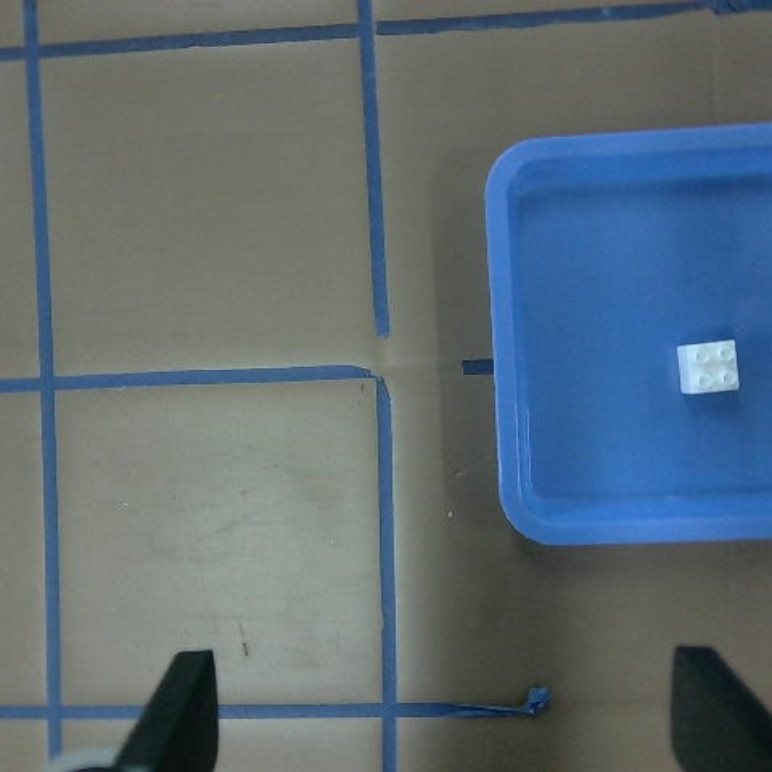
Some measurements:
Please report the left/right offset of the shallow blue plastic tray at pixel (637, 245) from the gripper. Use inches. No need to be exact. Return JSON. Use signs: + is right.
Answer: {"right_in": 6}
How far away along the pointing direction is the shallow blue plastic tray at pixel (637, 245) from the gripper fingertips in inches? No need to be exact. Return JSON.
Answer: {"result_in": 15}
Using the camera on my hand, how far up or down is the shallow blue plastic tray at pixel (637, 245) from where I point in inches? No need to be exact. Return JSON. Use signs: + is up.
Answer: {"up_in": 5}
